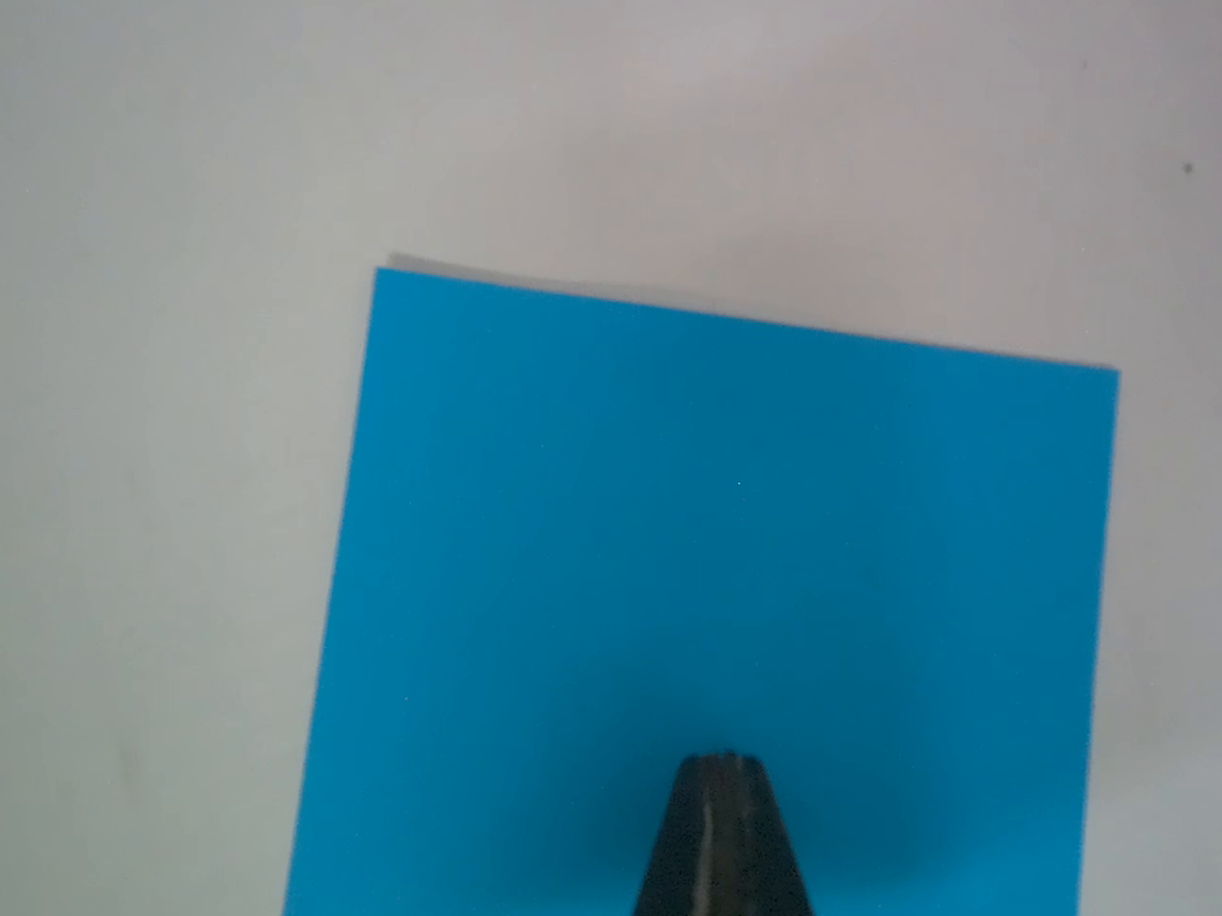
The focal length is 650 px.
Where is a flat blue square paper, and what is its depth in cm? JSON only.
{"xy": [706, 501], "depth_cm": 10.0}
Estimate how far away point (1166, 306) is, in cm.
10.4
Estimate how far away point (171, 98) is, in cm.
10.1
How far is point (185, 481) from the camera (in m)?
0.098
